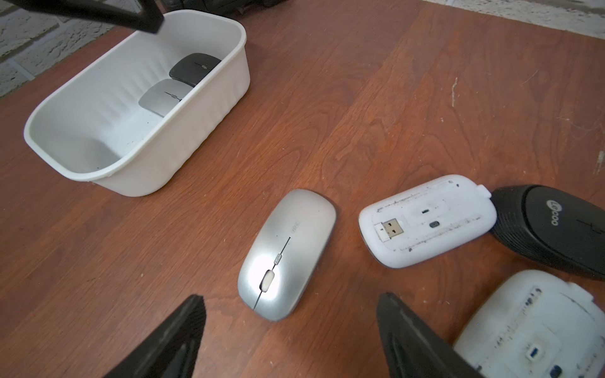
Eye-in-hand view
the mouse at (286,249) depth = 17.8cm
distance, fingertips to the storage box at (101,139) = 32.9cm
